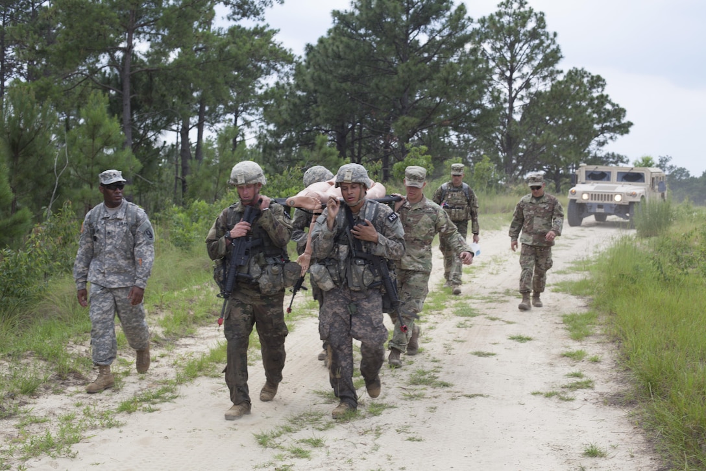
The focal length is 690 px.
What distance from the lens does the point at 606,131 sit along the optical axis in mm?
38281

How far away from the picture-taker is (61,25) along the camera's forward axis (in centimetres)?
1387

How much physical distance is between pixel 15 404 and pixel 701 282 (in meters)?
7.16

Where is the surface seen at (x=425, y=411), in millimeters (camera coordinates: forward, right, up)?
(5094, 531, -1290)

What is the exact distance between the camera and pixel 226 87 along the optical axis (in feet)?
51.7

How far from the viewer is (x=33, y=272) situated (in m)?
7.59

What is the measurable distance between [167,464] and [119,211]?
7.45ft

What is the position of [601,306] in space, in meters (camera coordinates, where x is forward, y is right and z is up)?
(8.41, 3.01, -0.86)

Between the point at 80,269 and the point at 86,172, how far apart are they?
5.51 m

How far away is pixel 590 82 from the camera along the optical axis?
37094 millimetres

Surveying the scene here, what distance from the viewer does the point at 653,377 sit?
5117mm

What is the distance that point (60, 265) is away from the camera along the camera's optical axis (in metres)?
8.29

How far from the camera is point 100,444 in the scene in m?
4.41

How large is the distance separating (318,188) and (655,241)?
29.3ft

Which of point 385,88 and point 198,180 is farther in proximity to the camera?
point 385,88

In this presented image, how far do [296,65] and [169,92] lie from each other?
10637mm

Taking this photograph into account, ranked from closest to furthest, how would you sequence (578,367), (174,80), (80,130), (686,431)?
(686,431) < (578,367) < (80,130) < (174,80)

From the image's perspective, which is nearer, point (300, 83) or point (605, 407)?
point (605, 407)

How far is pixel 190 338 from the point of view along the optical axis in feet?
24.4

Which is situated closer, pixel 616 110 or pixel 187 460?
pixel 187 460

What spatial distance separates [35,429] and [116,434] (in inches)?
22.9

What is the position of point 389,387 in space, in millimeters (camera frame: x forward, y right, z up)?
(5680, 294, -1242)

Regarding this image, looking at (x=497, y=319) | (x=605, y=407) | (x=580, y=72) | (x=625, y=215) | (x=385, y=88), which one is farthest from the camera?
(x=580, y=72)
